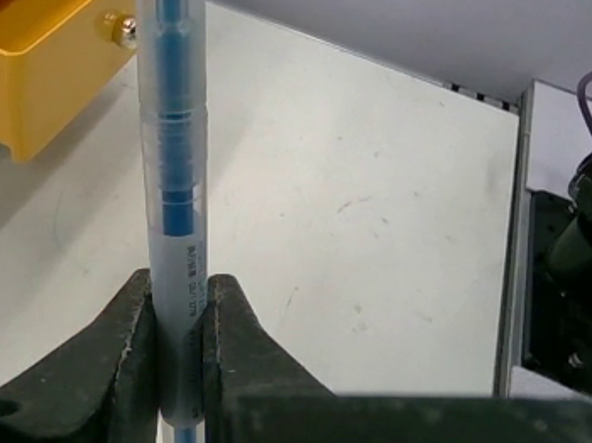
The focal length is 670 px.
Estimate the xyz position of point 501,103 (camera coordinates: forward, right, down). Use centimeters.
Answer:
(77.5, 22.7, -13.2)

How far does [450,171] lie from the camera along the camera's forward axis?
2.121 ft

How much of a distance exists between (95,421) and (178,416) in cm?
6.2

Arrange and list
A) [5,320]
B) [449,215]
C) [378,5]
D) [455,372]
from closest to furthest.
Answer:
[5,320], [455,372], [449,215], [378,5]

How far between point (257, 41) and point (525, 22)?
28.7 cm

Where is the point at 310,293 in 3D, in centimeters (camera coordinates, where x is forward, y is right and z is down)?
(50.5, 1.0, 5.4)

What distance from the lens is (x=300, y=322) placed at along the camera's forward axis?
48.6 cm

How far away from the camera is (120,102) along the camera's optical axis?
590mm

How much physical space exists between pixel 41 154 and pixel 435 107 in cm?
40.3

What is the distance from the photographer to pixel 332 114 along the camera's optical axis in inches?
25.94

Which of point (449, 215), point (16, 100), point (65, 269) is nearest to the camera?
point (16, 100)

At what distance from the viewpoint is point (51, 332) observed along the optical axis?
42.3 centimetres

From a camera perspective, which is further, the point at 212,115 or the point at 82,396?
the point at 212,115

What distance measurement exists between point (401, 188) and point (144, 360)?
0.519 m

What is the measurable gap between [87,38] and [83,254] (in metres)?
0.158

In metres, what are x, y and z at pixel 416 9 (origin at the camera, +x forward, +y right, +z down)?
(0.755, 0.132, -0.236)

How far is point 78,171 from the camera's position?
52.3cm

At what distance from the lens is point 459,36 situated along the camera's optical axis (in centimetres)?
76.6

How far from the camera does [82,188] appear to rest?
1.676 feet

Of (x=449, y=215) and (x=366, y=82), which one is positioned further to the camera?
(x=366, y=82)

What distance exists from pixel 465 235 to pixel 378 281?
108 mm

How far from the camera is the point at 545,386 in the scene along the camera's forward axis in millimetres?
503

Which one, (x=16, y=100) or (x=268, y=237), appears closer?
(x=16, y=100)
